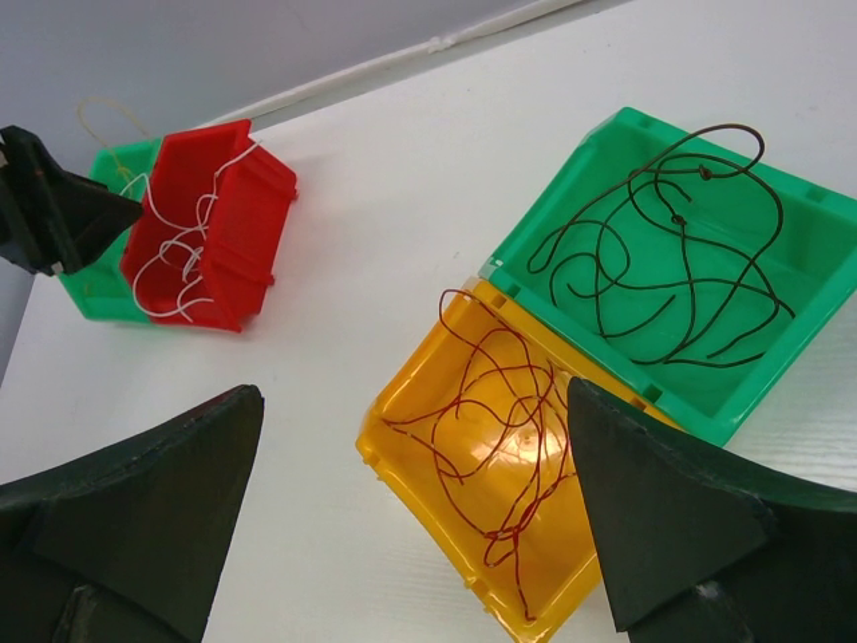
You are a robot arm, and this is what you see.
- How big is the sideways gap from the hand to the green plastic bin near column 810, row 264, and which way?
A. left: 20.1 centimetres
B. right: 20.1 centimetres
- B. right: 20.1 centimetres
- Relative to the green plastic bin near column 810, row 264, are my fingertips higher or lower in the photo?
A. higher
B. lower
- B. lower
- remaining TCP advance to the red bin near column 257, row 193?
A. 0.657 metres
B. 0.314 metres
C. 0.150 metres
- B. 0.314 metres
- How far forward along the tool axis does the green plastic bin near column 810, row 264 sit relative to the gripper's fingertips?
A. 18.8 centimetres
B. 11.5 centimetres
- B. 11.5 centimetres
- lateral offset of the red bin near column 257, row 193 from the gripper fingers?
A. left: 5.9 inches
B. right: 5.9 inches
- A. left: 5.9 inches
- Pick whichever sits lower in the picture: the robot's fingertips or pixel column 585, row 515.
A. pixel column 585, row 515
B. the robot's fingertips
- A. pixel column 585, row 515
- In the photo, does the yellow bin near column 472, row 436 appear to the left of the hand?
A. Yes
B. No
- B. No
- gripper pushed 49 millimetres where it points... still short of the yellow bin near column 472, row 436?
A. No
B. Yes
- B. Yes
